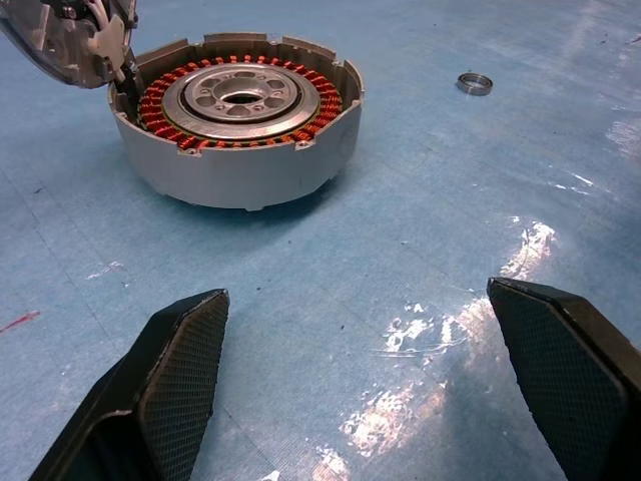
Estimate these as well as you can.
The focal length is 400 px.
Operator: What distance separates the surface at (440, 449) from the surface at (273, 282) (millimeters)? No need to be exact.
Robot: 68 millimeters
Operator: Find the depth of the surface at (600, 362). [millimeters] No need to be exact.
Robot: 63 millimeters
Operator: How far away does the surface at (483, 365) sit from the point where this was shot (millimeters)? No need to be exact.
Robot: 114 millimeters
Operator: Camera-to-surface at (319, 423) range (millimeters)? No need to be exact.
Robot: 101 millimeters
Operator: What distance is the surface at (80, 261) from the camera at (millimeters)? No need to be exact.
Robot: 131 millimeters
